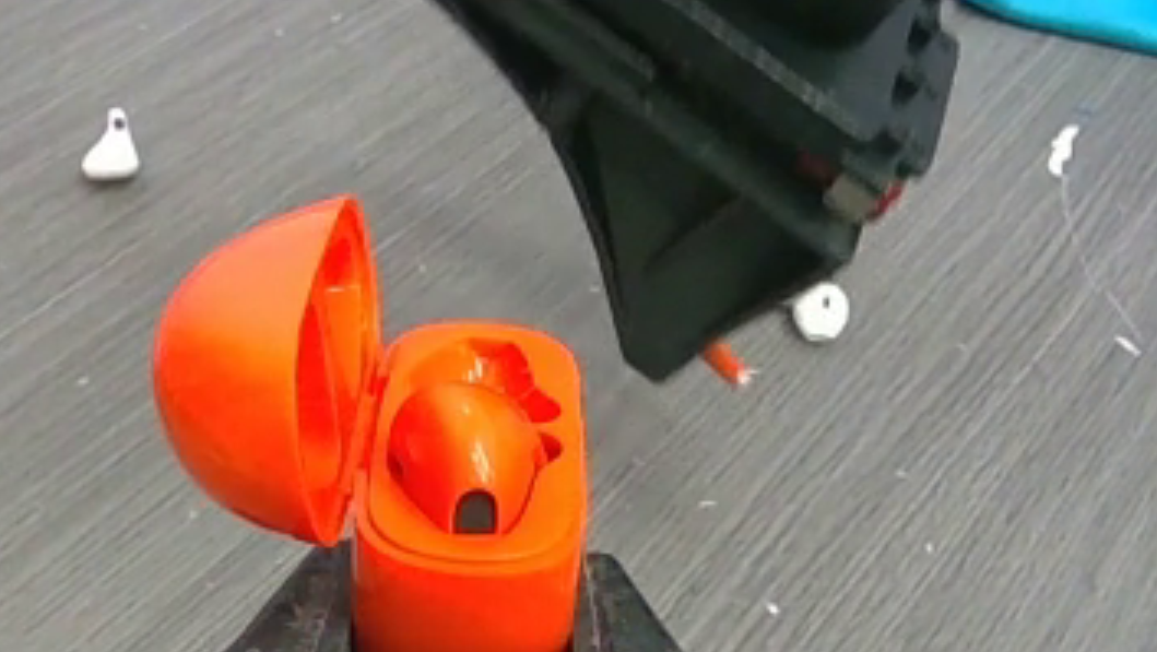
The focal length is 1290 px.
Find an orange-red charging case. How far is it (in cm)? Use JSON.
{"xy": [437, 440], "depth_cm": 10.9}
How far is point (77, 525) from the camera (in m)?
0.315
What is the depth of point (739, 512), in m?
0.337
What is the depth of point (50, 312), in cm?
35.6
